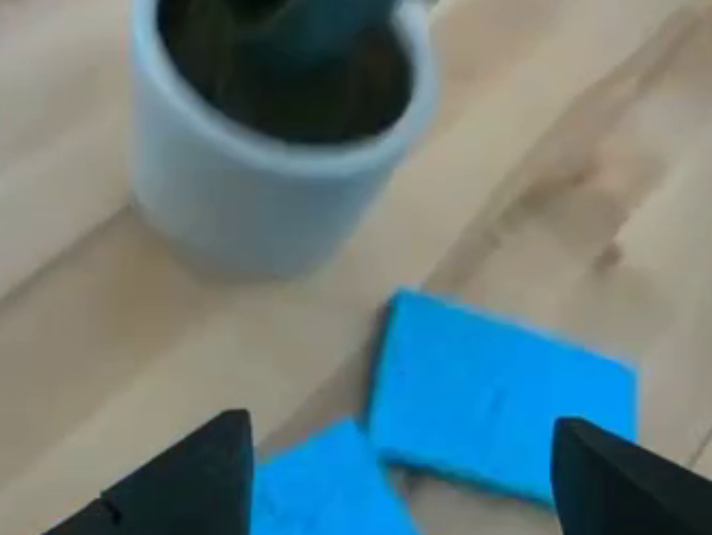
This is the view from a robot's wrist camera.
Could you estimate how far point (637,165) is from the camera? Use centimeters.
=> 38.9 cm
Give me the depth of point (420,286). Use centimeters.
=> 30.5 cm
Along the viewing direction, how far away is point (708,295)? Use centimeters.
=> 36.4 cm
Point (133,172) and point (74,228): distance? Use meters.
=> 0.031 m
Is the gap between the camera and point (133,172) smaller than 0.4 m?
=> yes
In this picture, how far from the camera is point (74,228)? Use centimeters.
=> 26.2 cm
